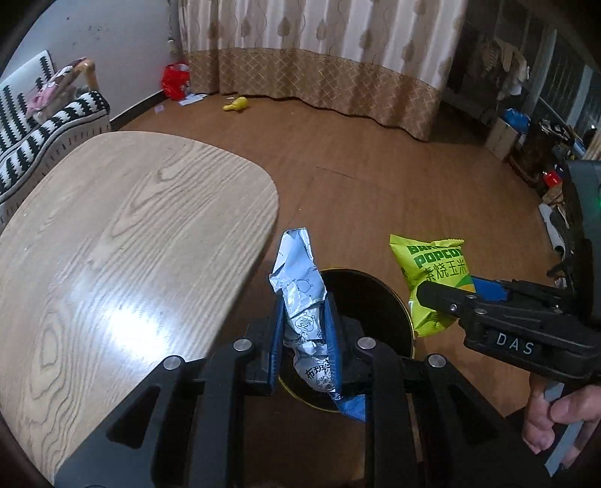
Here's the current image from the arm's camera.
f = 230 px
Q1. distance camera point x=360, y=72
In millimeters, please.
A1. 1110 millimeters

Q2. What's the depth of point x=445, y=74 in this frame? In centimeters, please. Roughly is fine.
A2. 88 centimeters

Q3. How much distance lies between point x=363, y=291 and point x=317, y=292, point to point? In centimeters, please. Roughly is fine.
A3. 33 centimeters

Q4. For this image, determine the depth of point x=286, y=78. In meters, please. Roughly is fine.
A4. 1.31 meters

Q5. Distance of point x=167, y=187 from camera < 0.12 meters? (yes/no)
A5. no

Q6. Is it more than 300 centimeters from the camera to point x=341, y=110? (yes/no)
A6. no

